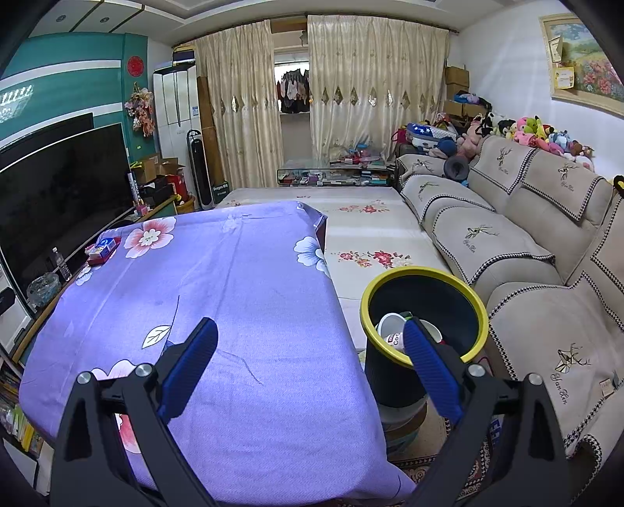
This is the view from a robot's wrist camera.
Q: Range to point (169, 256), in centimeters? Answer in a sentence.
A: Seen from the camera, point (169, 256) lies at a depth of 44.8 cm.
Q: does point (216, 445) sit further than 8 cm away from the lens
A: yes
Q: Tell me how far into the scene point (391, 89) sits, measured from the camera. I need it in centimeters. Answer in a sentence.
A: The distance from the camera to point (391, 89) is 214.7 cm.
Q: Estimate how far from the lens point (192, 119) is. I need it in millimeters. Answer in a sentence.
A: The distance from the camera to point (192, 119) is 2133 mm.
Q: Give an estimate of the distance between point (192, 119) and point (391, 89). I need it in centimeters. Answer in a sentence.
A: From point (192, 119) to point (391, 89) it is 227.8 cm.
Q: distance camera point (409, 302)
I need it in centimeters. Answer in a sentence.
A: From the viewpoint of this photo, point (409, 302) is 47.5 cm away.
